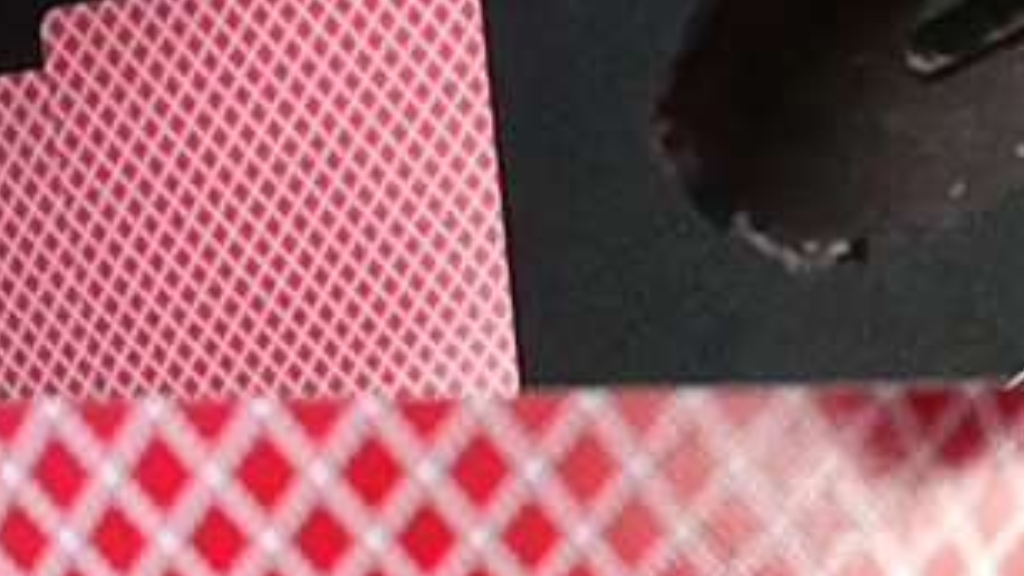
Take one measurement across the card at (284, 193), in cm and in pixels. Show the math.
Actual size ≈ 6.3 cm
Edges: (66, 216), (495, 172)
Size in the image = √((495 − 66)² + (216 − 172)²) = 431 px
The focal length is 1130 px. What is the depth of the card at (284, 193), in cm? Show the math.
Depth = focal length × actual size ÷ size in the image = 1130 × 6.3 ÷ 431 = 16.5 cm
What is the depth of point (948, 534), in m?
0.044
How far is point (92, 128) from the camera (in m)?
0.154
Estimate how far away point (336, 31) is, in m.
0.155
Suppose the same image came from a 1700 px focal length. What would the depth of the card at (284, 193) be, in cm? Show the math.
Depth = focal length × actual size ÷ size in the image = 1700 × 6.3 ÷ 431 = 24.8 cm
